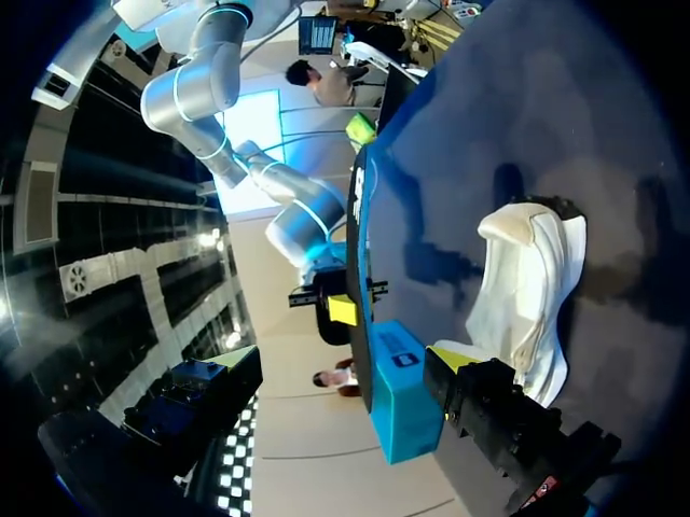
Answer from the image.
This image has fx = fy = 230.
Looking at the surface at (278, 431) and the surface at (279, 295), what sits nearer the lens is the surface at (278, 431).
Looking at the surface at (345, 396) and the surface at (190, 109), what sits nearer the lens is the surface at (190, 109).
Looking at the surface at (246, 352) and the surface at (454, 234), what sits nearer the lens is the surface at (246, 352).
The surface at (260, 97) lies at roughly 1.29 meters from the camera.
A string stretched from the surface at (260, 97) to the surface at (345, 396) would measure 2.88 meters.
